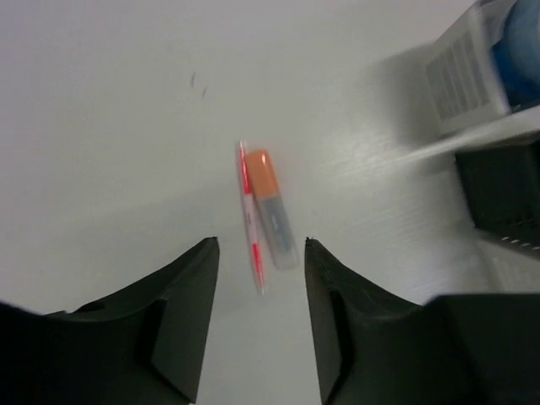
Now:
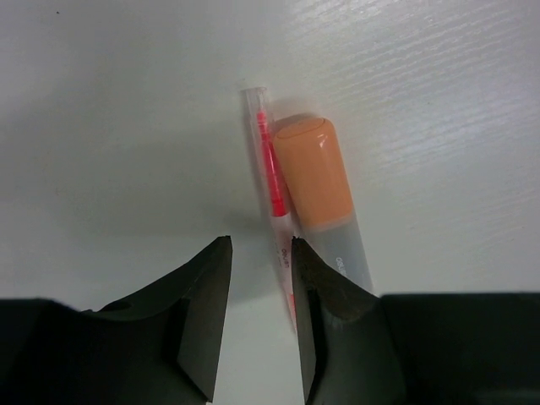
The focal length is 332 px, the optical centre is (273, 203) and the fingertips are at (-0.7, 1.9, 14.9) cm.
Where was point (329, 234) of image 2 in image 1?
[266, 202]
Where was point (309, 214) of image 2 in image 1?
[257, 190]
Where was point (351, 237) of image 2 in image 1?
[278, 205]
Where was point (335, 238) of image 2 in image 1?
[270, 205]
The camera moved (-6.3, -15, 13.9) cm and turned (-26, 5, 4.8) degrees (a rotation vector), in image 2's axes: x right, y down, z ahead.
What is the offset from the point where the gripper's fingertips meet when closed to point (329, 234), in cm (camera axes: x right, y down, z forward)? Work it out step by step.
Match in image 1: (266, 202)
Lens distortion: small
Without the rotation = (266, 202) rotated by (26, -5, -4.8) degrees = (227, 41)
Parallax in y = 41 - 234 = -193 px
Pixels from centre = 41 - 203 = -162 px
Depth = (focal length * move down - pixels from centre * move ahead) / parallax = (332 * (-15) - (-162) * 13.9) / (-193) = (-4980 - (-2251.8)) / (-193) = -2728.2 / (-193) = 14.1 cm
Right of the camera = (x - centre x) * depth / focal length = (329 - 273) * 14.1 / 332 = 2.4 cm
Down from the camera = (y - centre y) * depth / focal length = (234 - 203) * 14.1 / 332 = 1.3 cm
From the fingertips = (right, down, depth) - fingertips = (2.4, 1.3, 14.1) - (-0.7, 1.9, 14.9) = (3.1, -0.6, -0.8) cm
Would the fingertips close on that exact spot? maybe
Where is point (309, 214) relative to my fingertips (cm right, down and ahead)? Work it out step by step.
Match in image 1: (257, 190)
Lens distortion: small
Without the rotation = (257, 190) rotated by (26, -5, -4.8) degrees = (215, 27)
Parallax in y = 27 - 214 = -187 px
Pixels from centre = 27 - 203 = -176 px
Depth = (focal length * move down - pixels from centre * move ahead) / parallax = (332 * (-15) - (-176) * 13.9) / (-187) = (-4980 - (-2446.4)) / (-187) = -2533.6 / (-187) = 13.5 cm
Right of the camera = (x - centre x) * depth / focal length = (309 - 273) * 13.5 / 332 = 1.5 cm
Down from the camera = (y - centre y) * depth / focal length = (214 - 203) * 13.5 / 332 = 0.4 cm
From the fingertips = (right, down, depth) - fingertips = (1.5, 0.4, 13.5) - (-0.7, 1.9, 14.9) = (2.2, -1.5, -1.4) cm
Would the fingertips close on that exact spot? no
